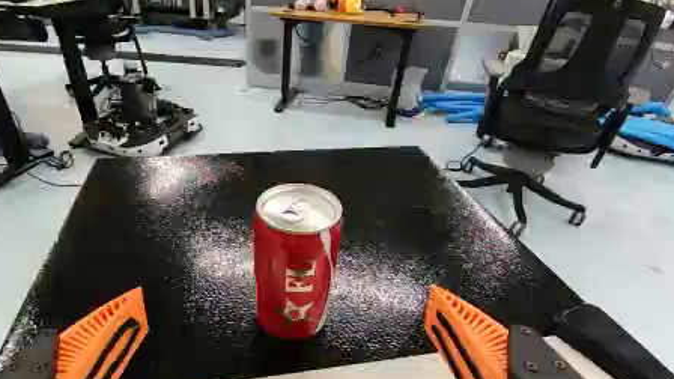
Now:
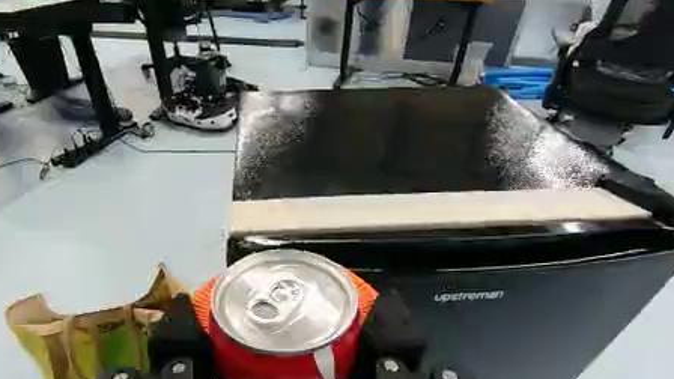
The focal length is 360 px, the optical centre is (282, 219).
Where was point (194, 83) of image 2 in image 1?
[121, 107]
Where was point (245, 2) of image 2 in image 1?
[187, 18]
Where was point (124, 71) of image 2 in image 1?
[48, 90]
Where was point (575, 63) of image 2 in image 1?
[505, 93]
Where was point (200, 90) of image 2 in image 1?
[127, 116]
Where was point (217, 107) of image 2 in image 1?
[146, 134]
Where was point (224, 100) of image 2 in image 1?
[154, 125]
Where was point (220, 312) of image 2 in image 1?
moved
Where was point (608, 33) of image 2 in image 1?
[536, 63]
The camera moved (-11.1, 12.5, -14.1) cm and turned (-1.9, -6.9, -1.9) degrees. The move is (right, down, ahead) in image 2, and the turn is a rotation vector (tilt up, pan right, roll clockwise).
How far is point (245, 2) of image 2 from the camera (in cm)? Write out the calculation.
Match in image 1: (187, 18)
Lens distortion: small
Without the rotation = (187, 18) rotated by (1.9, 6.9, 1.9) degrees = (238, 5)
Shift in x = 238 − 245 = -7 px, too small to triangulate
Estimated depth ≈ 523.7 cm
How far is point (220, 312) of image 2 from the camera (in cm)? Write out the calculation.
Match in image 1: it moved, so can't triangulate
Estimated depth ≈ 12.2 cm
